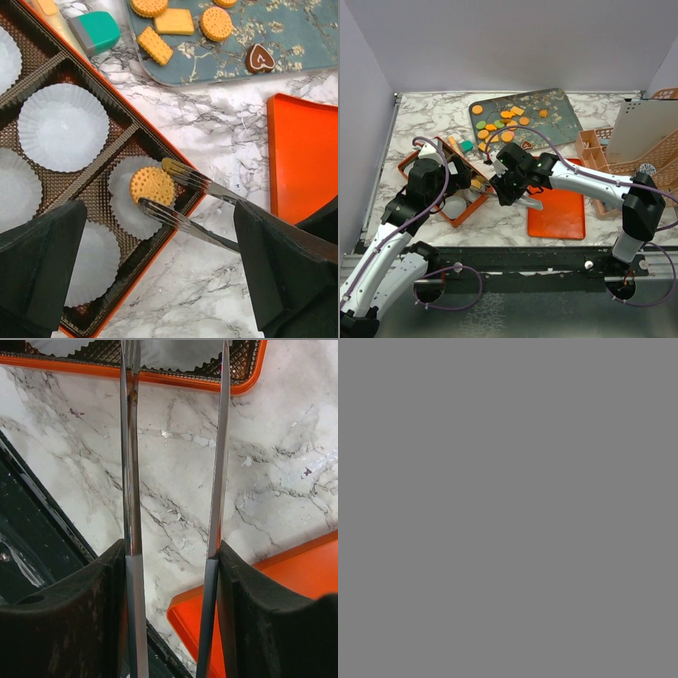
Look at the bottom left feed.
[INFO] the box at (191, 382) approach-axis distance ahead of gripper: 8.2 cm
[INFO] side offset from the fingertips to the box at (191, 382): right by 0.9 cm
